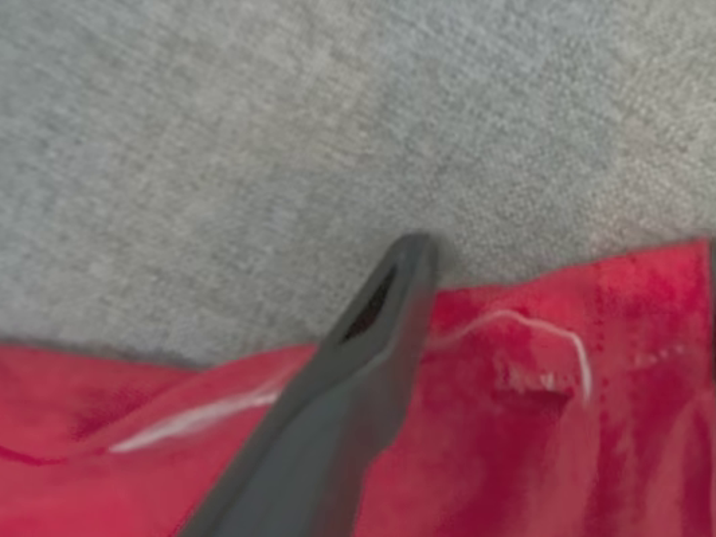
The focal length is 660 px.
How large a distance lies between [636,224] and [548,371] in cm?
2.6

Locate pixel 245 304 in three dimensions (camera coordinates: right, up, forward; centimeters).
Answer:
(-1.6, -0.5, 10.9)

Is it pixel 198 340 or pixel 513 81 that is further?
pixel 198 340

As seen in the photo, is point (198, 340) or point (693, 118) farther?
point (198, 340)

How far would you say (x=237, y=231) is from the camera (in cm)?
10.6

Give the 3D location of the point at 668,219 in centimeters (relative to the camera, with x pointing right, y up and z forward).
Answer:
(4.4, 0.7, 8.9)

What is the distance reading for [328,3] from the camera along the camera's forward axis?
3.66 inches

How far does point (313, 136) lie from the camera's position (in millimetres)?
99

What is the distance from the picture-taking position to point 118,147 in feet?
0.352

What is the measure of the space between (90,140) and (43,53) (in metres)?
0.014

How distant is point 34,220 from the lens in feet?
0.375

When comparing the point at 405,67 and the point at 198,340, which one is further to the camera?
the point at 198,340

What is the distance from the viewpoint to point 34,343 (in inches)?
4.76

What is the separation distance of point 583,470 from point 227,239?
65 mm

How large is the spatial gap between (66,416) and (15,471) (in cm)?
1.2

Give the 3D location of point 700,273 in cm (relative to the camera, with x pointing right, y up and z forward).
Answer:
(4.9, -0.1, 8.9)

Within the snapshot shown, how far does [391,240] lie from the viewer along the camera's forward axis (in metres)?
0.100

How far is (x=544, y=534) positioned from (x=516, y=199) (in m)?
0.054

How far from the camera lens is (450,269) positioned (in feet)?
0.327

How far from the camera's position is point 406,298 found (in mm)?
90

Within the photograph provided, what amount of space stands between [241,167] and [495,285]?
0.135 feet
